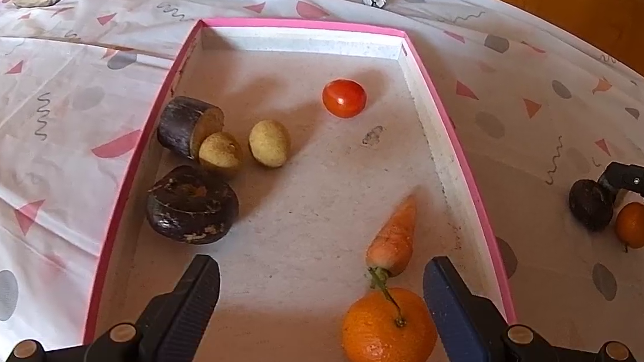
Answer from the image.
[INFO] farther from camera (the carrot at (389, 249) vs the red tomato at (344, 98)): the red tomato
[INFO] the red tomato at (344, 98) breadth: 3.1 cm
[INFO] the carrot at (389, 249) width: 1.9 cm
